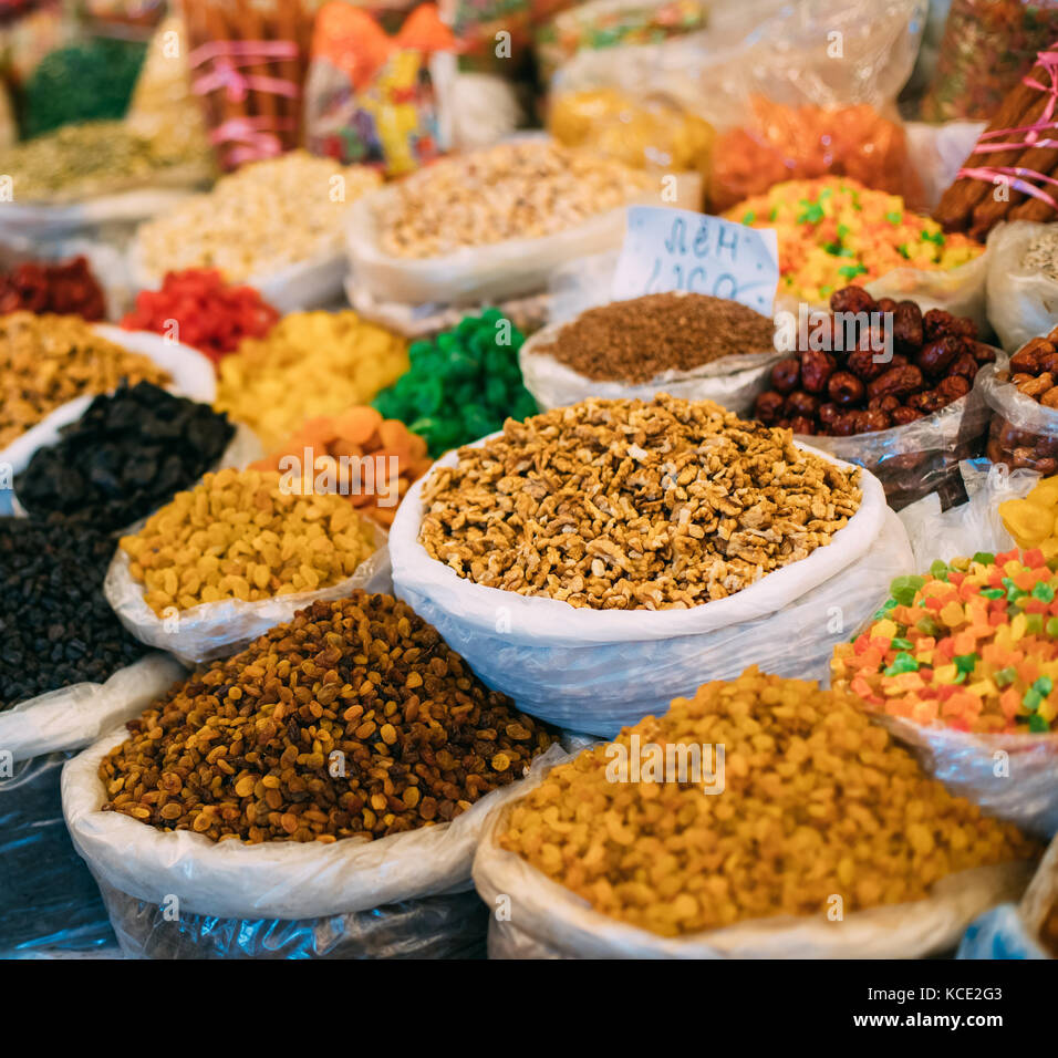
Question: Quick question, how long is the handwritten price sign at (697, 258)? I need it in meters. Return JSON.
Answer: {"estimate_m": 0.16}

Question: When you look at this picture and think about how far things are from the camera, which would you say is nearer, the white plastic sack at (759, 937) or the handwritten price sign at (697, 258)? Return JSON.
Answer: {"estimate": "white plastic sack"}

